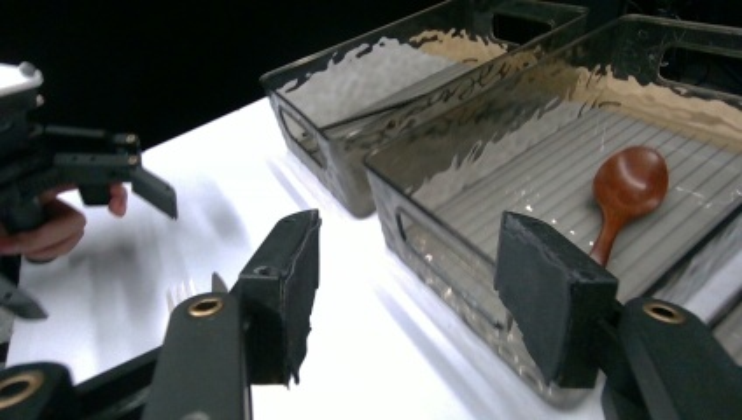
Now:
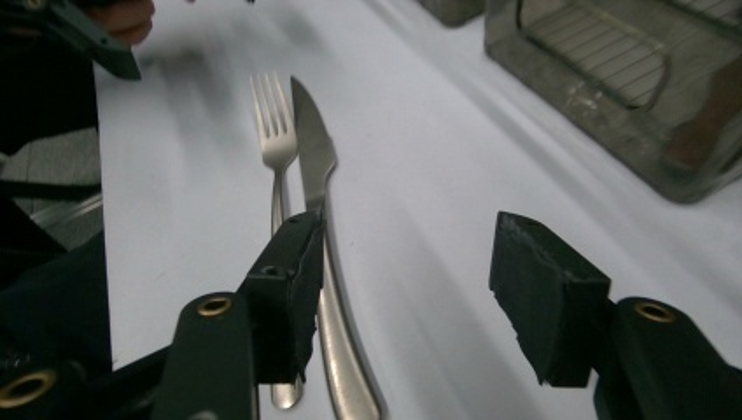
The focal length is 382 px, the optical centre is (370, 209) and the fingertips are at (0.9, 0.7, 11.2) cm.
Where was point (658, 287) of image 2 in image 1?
out of view
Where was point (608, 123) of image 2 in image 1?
[487, 330]
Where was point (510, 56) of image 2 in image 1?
[404, 254]
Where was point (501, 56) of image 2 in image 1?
[398, 251]
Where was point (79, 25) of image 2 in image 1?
out of view
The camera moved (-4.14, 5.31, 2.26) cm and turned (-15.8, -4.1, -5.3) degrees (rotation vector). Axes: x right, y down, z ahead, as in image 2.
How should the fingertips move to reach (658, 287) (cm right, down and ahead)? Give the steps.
Same point in image 1: out of view, so can't triangulate
Depth by eye ≈ 14.9 cm
Right of the camera ≈ 11.4 cm
Down from the camera ≈ 3.1 cm
From the fingertips = (right, down, depth) - fingertips = (11.4, 3.1, 14.9) - (0.9, 0.7, 11.2) = (10.5, 2.4, 3.7) cm
Between the fingers? no
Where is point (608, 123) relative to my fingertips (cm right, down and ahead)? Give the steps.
Same point in image 1: (487, 330)
Lens distortion: small
Corrected for the turn = (487, 330) rotated by (15.8, 4.1, 5.3) degrees = (504, 233)
Shift in y = 233 - 123 = 110 px
Pixels from centre = 233 - 209 = 24 px
Depth = (focal length * move down - pixels from centre * move ahead) / shift = (382 * 5.31 - 24 * 2.26) / 110 = (2028.42 - 54.24) / 110 = 1974.18 / 110 = 17.9 cm
Right of the camera = (x - centre x) * depth / focal length = (608 - 370) * 17.9 / 382 = 11.2 cm
Down from the camera = (y - centre y) * depth / focal length = (123 - 209) * 17.9 / 382 = -4.0 cm
From the fingertips = (right, down, depth) - fingertips = (11.2, -4.0, 17.9) - (0.9, 0.7, 11.2) = (10.3, -4.7, 6.7) cm
Between the fingers? no
